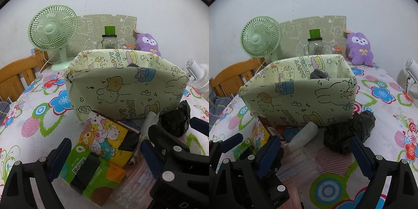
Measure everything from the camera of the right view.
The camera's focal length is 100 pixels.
Which is closer: the grey cloth at column 318, row 74, the pale green cartoon-print fabric box at column 299, row 103?
Answer: pale green cartoon-print fabric box
Which is closer: the crumpled black bag at column 348, row 133, the rolled white cloth at column 303, row 135?
Answer: crumpled black bag
Which is closer: the spot at pixel column 371, row 166, the green lid at column 314, row 33?
Answer: spot at pixel column 371, row 166
Which is closer: the spot at pixel column 361, row 76, the purple plush at column 361, row 48?
Answer: spot at pixel column 361, row 76
Which is closer: the spot at pixel column 344, row 75, the spot at pixel column 339, row 32?
Answer: spot at pixel column 344, row 75
